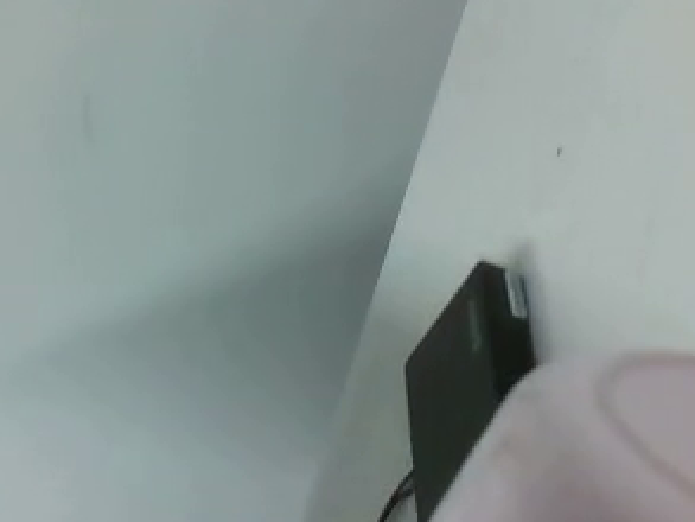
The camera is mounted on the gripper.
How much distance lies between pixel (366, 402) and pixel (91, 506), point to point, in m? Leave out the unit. 0.236
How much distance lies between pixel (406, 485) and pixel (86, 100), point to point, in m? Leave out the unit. 0.378
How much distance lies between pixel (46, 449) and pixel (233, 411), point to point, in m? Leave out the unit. 0.159
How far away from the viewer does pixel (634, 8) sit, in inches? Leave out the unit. 34.9
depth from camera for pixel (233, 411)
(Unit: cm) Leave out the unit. 117.1
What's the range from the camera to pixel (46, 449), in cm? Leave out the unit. 110.9
